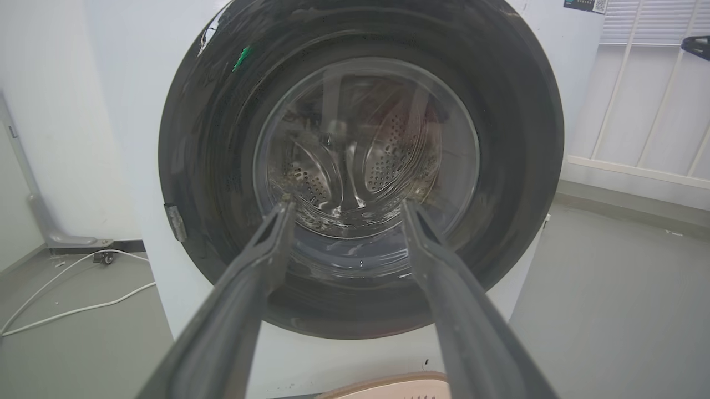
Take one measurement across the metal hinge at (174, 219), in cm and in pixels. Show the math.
Real size ≈ 4.7 cm
Edges: (170, 205), (182, 242)
Apparent size = √((182 - 170)² + (242 - 205)²) = 39 px
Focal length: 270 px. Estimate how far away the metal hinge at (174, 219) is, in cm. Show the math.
Depth = focal length × real size / apparent size = 270 × 4.7 / 39 = 32.5 cm
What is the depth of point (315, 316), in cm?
40.8
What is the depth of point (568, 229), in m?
1.230
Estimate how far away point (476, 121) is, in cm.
34.0
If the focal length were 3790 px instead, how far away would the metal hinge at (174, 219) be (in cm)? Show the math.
Depth = focal length × real size / apparent size = 3790 × 4.7 / 39 = 456.7 cm
